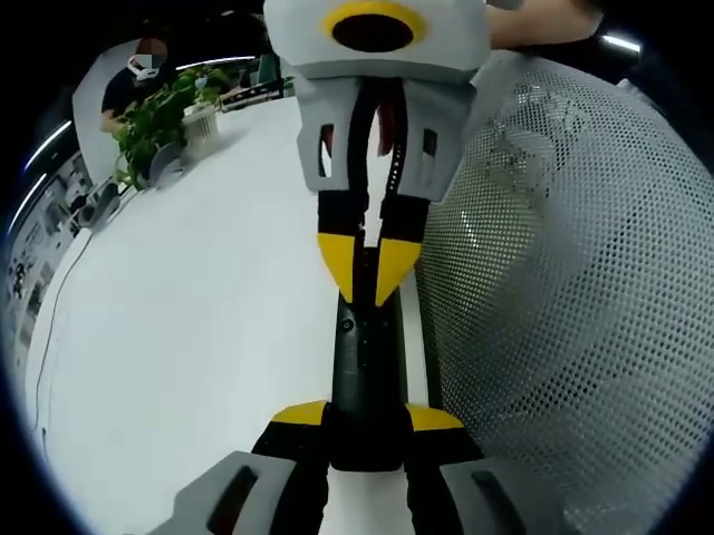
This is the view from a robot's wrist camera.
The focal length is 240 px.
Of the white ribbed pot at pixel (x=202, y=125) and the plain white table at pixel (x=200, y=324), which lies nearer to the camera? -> Should be the plain white table.
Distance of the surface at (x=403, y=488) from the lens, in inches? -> 3.7 in or so.
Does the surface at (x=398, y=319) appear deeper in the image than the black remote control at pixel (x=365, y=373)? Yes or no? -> yes
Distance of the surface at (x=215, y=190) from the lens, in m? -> It's 0.279 m away.
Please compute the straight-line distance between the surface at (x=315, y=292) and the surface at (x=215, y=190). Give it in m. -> It's about 0.267 m.
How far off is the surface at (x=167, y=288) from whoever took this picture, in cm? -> The surface at (x=167, y=288) sits about 17.2 cm away.
